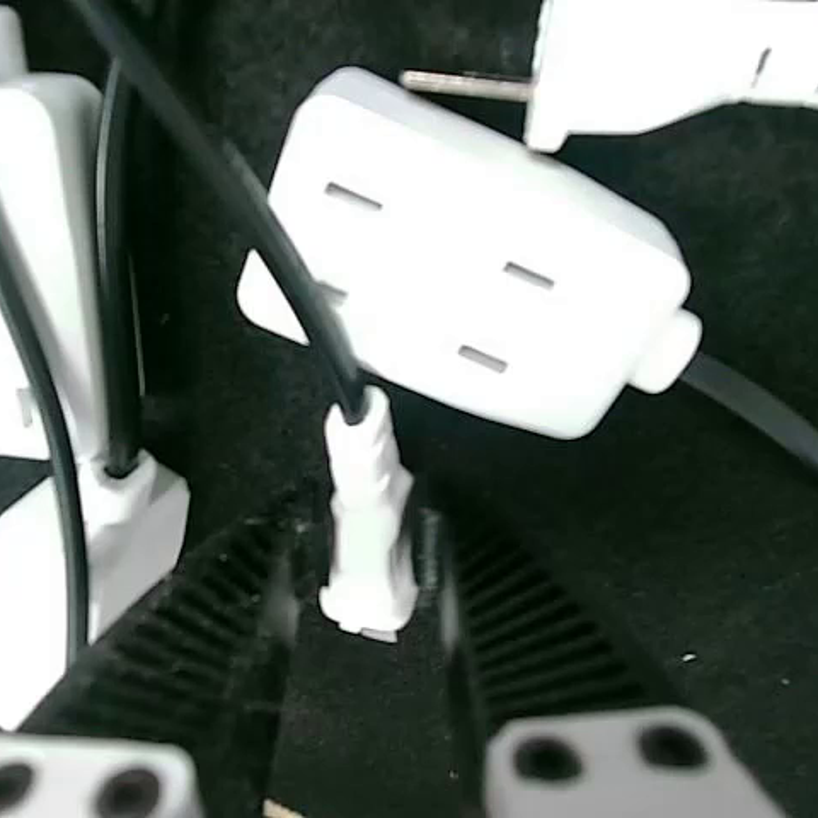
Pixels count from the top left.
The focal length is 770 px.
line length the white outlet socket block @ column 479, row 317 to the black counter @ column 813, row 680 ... 11.2 cm.
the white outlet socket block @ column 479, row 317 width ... 3.4 cm.
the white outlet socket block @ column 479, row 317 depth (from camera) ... 10.1 cm.
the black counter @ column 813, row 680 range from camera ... 15.4 cm.
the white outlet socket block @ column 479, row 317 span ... 6.1 cm.
